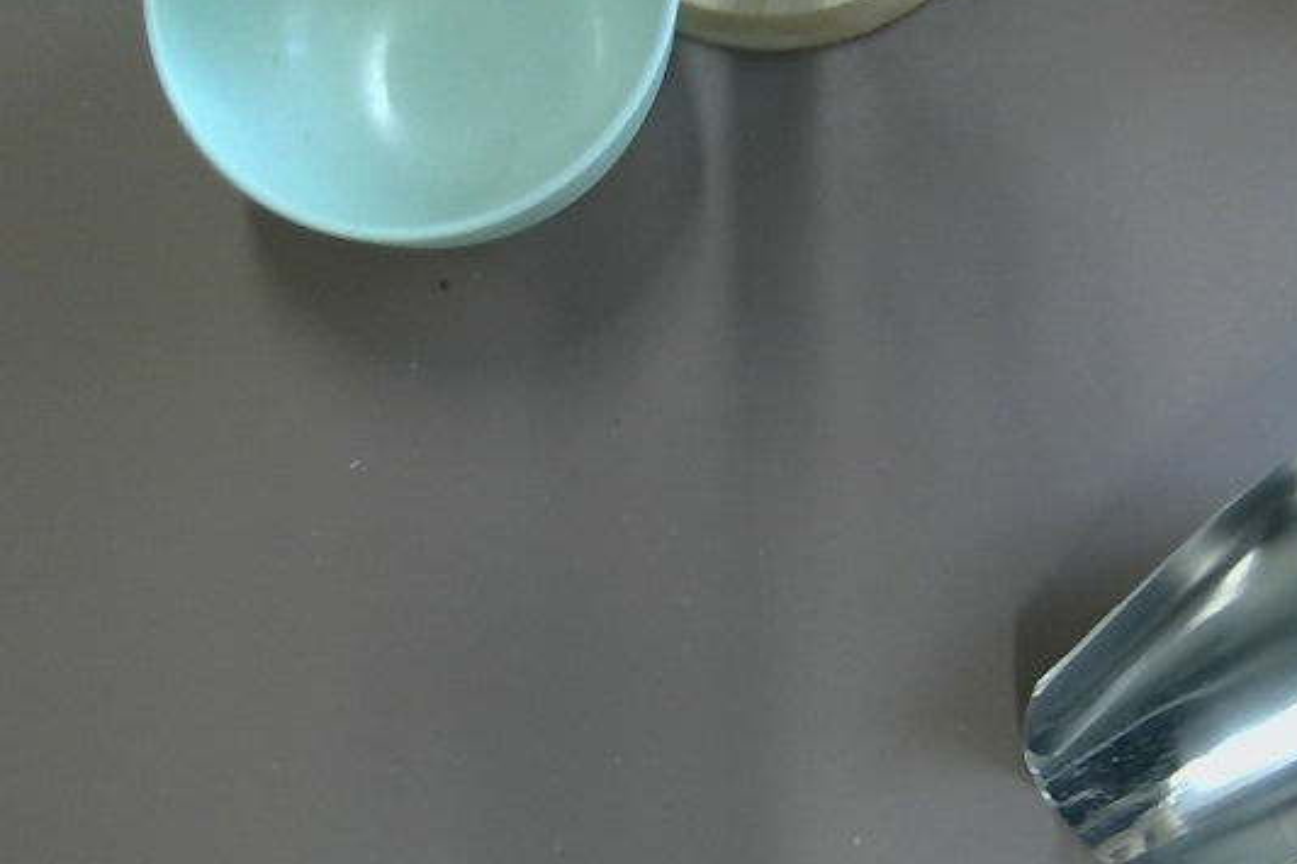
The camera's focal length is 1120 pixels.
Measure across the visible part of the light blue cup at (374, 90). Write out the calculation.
True size ~ 12.3 cm
Edge pixels: (164, 90), (658, 90)
Size in the image = 658 - 164 = 494 px
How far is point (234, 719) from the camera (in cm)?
32.8
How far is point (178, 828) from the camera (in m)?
0.33
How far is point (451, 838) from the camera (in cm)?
32.4
